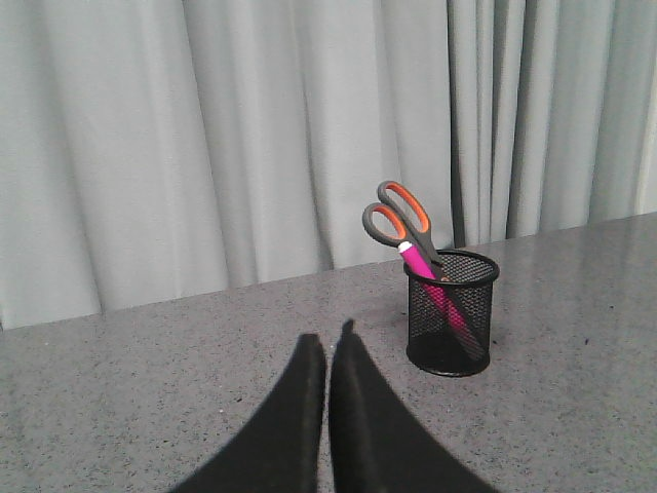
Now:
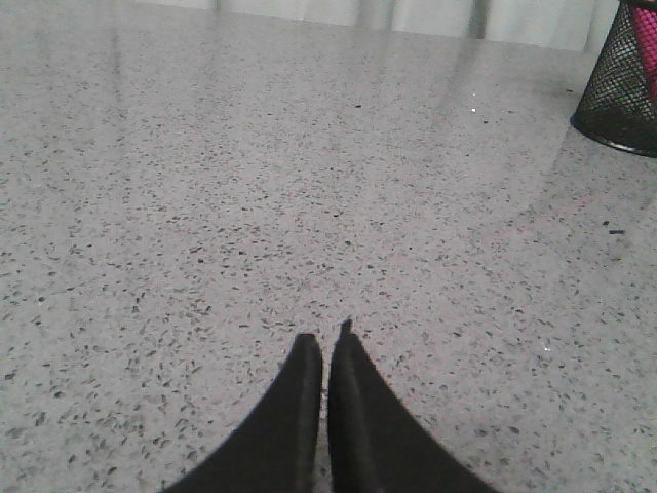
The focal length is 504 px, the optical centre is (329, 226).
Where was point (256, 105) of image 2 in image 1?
[150, 432]
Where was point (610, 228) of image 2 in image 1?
hidden
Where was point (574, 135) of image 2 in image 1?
[411, 370]
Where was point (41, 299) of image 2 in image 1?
out of view
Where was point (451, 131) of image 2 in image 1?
hidden
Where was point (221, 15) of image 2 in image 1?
[105, 318]
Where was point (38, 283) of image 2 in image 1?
out of view
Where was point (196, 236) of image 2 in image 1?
out of view
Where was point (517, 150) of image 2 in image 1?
hidden
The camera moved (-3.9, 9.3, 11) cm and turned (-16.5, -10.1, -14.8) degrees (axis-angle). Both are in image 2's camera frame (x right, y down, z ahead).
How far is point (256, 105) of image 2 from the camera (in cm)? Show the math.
Same point in image 1: (150, 432)
Lens distortion: small
Corrected for the turn = (150, 432) rotated by (16.5, 10.1, 14.8) degrees = (228, 237)
Disparity in y = 237 - 105 = 132 px
Pixels from centre = 237 - 226 = 11 px
Depth = (focal length * move down - pixels from centre * move ahead) / disparity = (504 * 9.3 - 11 * 11) / 132 = (4687.2 - 121) / 132 = 4566.2 / 132 = 34.6 cm
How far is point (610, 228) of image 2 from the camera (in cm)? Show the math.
Same point in image 1: hidden, so can't triangulate
Depth by eye ≈ 27.7 cm
